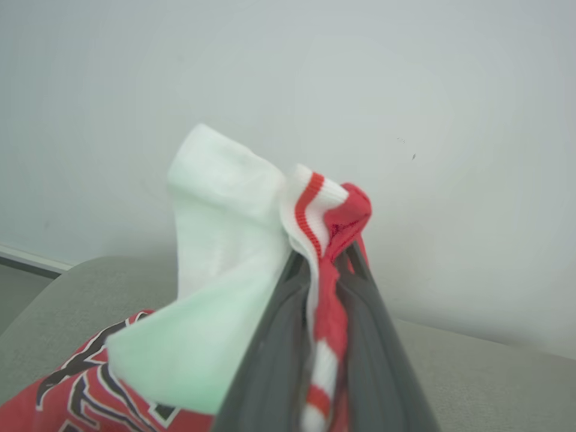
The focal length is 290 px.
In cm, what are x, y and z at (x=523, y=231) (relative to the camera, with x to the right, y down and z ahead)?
(46.1, 3.0, 50.8)

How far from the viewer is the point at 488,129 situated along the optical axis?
1.352 feet

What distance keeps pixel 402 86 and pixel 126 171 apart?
436 millimetres

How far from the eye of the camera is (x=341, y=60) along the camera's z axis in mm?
380

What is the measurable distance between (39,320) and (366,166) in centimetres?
51.0

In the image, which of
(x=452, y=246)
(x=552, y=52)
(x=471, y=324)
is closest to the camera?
(x=552, y=52)

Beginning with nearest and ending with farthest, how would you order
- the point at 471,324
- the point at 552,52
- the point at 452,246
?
the point at 552,52 → the point at 452,246 → the point at 471,324

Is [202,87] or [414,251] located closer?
[202,87]

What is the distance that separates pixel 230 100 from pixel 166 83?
0.278ft

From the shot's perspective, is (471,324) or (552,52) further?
(471,324)

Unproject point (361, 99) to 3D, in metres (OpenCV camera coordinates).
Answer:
(0.105, -0.164, 0.405)

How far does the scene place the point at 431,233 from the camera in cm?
51.9

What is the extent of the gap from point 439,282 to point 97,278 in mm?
639

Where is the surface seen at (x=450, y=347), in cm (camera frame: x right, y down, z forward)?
(30.3, 24.6, 49.2)

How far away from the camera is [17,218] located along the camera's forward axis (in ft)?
1.80

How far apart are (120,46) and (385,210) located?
1.469ft

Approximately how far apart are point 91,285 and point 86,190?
158 mm

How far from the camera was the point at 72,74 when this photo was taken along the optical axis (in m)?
0.41

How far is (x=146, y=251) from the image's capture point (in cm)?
57.3

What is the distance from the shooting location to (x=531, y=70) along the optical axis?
1.194 feet

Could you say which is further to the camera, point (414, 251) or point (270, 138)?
point (414, 251)

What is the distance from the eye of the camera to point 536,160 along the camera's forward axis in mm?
431

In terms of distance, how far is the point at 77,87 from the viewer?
16.44 inches
